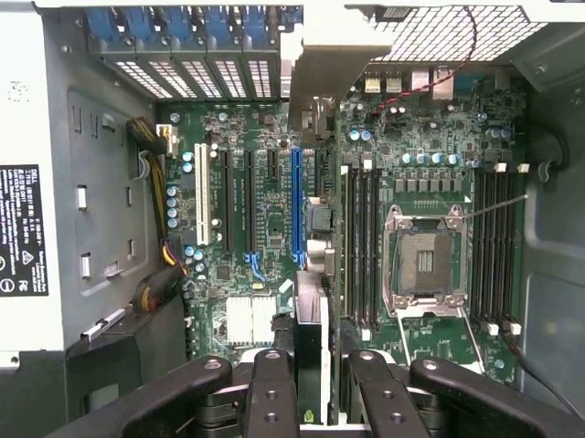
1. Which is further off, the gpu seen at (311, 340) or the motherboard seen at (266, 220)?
The motherboard
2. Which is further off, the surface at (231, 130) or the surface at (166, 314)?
The surface at (231, 130)
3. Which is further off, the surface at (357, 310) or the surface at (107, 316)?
The surface at (357, 310)
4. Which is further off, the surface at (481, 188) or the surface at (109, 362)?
The surface at (481, 188)
